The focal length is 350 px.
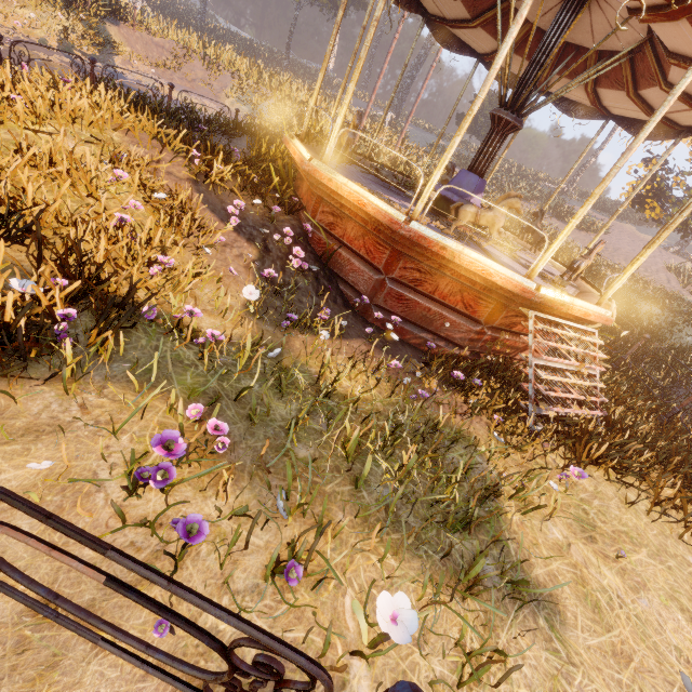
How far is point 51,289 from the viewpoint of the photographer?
2689mm

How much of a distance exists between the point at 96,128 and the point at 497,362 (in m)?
7.14

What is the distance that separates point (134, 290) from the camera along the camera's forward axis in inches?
112

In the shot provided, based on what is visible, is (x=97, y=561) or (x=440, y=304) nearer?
(x=97, y=561)

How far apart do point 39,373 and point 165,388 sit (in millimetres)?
800

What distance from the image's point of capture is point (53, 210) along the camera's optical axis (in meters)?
3.34

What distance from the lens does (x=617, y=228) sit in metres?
31.5

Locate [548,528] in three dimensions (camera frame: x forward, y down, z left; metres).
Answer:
(3.46, 1.82, -2.03)

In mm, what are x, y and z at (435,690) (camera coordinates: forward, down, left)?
(1889, 1880, -487)

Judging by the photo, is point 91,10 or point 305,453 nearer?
point 305,453

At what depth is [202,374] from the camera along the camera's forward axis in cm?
310

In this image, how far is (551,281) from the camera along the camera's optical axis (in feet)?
21.9

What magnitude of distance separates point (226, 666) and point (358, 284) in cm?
502

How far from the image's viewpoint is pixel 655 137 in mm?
7973

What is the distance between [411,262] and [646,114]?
6.57 m

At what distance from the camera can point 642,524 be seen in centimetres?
400

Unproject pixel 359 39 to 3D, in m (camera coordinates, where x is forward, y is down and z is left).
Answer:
(7.59, -6.72, -0.30)

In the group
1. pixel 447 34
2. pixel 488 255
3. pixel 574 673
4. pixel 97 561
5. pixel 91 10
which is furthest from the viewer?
pixel 91 10

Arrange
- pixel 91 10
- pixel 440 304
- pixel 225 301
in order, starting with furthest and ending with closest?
1. pixel 91 10
2. pixel 440 304
3. pixel 225 301

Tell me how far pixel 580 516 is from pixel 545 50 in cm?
785

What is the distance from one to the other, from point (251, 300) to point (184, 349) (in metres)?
1.35

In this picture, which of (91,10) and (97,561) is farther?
(91,10)

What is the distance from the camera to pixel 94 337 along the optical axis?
2.65 m
